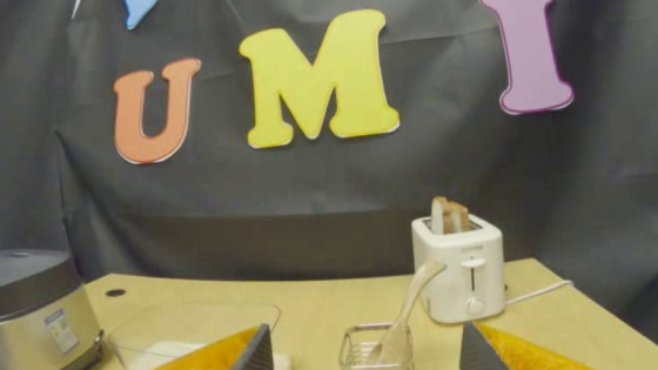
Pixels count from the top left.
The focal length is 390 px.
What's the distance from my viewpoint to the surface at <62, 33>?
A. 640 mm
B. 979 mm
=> B.
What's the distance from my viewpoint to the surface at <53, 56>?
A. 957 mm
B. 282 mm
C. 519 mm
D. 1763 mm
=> A.
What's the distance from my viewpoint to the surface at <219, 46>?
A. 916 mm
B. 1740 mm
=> A.
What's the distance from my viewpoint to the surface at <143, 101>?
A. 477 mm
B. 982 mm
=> B.
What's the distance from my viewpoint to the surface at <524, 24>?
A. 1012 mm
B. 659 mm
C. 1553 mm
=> B.
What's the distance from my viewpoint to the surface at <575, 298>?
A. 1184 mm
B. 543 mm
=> B.
